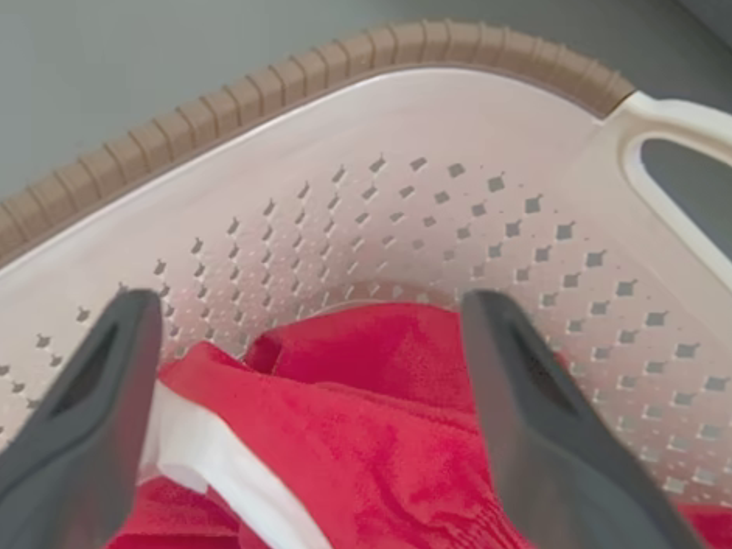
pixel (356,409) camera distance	211 millimeters
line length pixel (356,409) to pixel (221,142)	82 millimeters
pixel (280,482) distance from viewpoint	204 millimeters
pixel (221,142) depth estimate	201 millimeters
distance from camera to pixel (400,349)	262 millimeters
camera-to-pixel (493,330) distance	95 millimeters
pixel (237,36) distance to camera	406 millimeters
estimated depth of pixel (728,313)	204 millimeters
